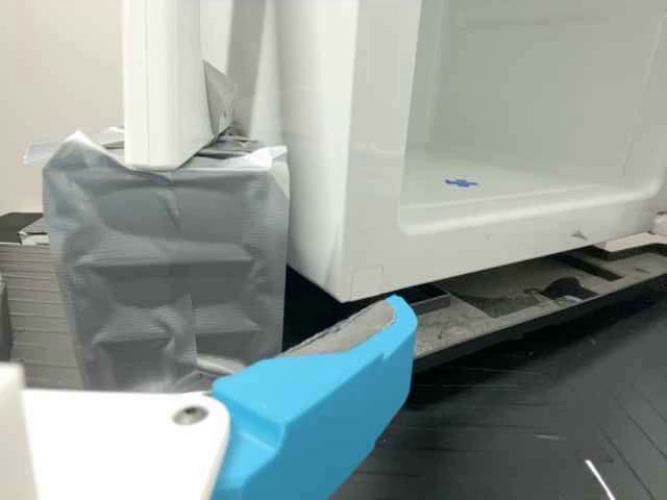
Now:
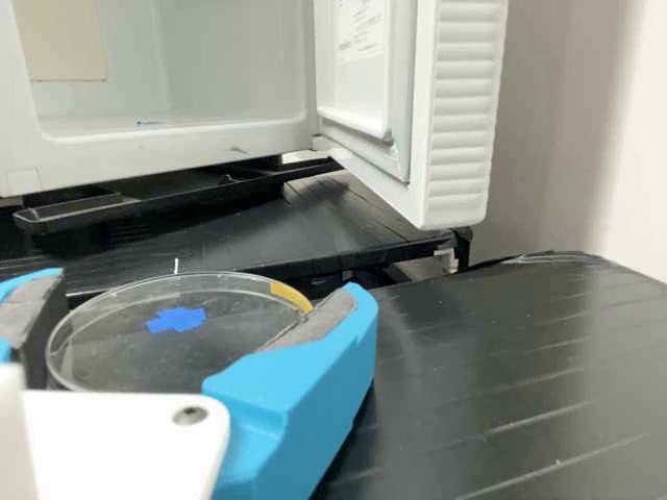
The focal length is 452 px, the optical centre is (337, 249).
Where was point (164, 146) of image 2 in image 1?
[509, 233]
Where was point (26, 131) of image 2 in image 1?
[386, 220]
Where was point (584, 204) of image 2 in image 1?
out of view
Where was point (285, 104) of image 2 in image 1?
[623, 168]
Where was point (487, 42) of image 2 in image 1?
out of view
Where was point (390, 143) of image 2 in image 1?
out of view
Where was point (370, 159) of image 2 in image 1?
out of view
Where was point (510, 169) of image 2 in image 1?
out of view
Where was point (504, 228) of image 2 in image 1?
out of view
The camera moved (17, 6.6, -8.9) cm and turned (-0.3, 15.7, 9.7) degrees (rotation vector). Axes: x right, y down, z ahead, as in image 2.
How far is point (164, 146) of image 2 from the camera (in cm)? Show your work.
Same point in image 1: (509, 233)
Lens distortion: small
With the camera's turn undone = (509, 233) rotated by (0.3, -15.7, -9.7) degrees = (373, 215)
Parallax in x = 373 - 164 = 209 px
Pixels from centre = 373 - 337 = 36 px
Depth = (focal length * move right - pixels from centre * move ahead) / parallax = (452 * 17 - 36 * (-8.9)) / 209 = (7684 - (-320.4)) / 209 = 8004.4 / 209 = 38.3 cm
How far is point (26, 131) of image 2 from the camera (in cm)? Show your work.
Same point in image 1: (386, 220)
Lens distortion: small
With the camera's turn undone = (386, 220) rotated by (0.3, -15.7, -9.7) degrees = (256, 220)
Parallax in x = 256 - 26 = 230 px
Pixels from centre = 256 - 337 = -81 px
Depth = (focal length * move right - pixels from centre * move ahead) / parallax = (452 * 17 - (-81) * (-8.9)) / 230 = (7684 - 720.9) / 230 = 6963.1 / 230 = 30.3 cm
